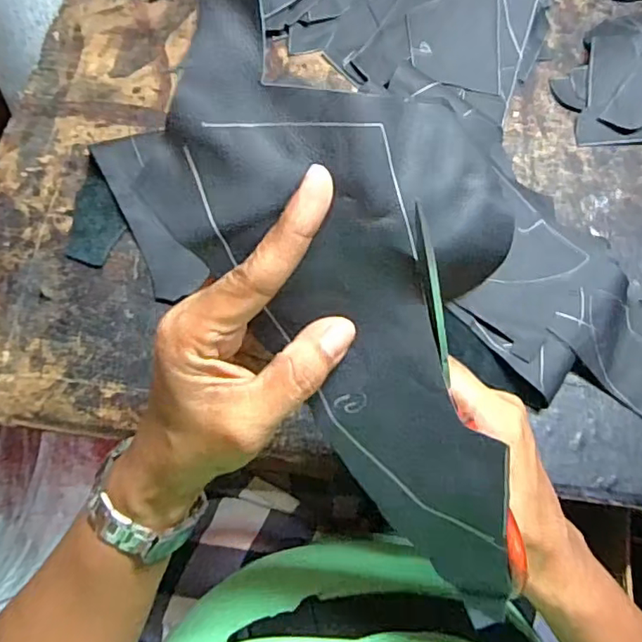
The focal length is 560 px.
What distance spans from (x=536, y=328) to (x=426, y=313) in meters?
0.208

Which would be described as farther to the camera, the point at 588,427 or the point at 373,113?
the point at 588,427

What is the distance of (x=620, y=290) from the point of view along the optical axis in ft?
1.330

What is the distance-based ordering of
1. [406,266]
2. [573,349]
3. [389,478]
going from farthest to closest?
1. [573,349]
2. [389,478]
3. [406,266]

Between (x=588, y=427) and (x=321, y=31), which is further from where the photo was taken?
(x=321, y=31)

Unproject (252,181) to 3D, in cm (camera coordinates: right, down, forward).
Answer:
(-2.5, -5.2, 20.4)

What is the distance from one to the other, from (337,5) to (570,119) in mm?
238

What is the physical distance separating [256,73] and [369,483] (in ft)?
0.563

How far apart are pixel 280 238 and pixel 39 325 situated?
0.979 feet

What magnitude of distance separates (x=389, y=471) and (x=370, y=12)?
42.6 cm

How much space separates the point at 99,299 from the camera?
1.393 ft

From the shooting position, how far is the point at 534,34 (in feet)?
1.539

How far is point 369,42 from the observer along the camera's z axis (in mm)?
480

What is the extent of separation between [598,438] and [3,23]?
0.640 meters

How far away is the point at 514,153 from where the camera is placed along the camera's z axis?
0.460 meters

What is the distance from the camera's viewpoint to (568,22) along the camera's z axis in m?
0.497

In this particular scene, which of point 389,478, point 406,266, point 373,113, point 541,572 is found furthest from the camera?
point 541,572

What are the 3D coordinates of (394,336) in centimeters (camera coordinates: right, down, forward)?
(3.0, 0.6, 22.6)

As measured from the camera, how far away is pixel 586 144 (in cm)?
45.9

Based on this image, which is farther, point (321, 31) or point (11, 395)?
point (321, 31)

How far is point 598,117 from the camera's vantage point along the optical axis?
455 millimetres

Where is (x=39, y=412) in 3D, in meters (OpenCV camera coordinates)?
(-0.194, 0.061, 0.406)

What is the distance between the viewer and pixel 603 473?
1.281ft
